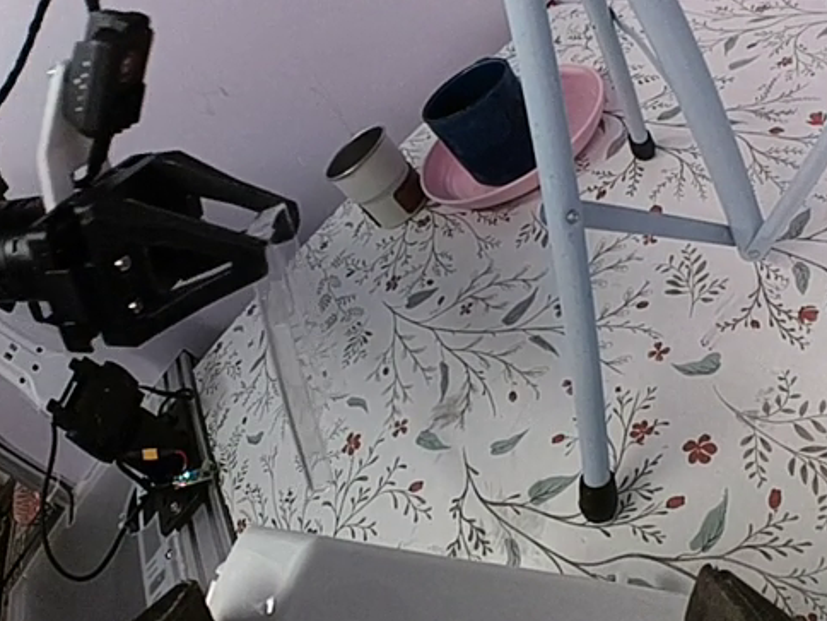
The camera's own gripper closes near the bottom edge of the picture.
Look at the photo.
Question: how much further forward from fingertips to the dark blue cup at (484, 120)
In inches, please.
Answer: 16 in

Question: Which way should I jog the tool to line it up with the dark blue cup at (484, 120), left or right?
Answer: Right

